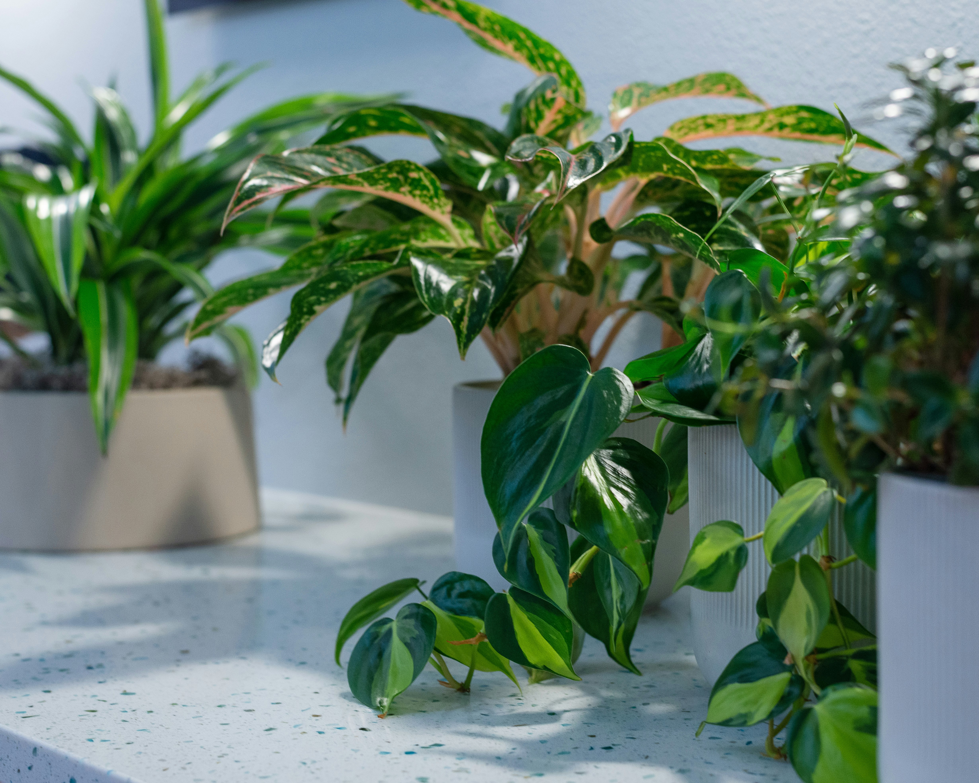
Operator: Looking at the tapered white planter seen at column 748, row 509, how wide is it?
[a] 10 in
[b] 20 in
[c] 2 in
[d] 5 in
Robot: d
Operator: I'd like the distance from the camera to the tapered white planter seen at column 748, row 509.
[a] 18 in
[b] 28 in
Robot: b
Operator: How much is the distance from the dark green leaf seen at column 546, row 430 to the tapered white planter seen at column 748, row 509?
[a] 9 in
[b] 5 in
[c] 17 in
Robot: b
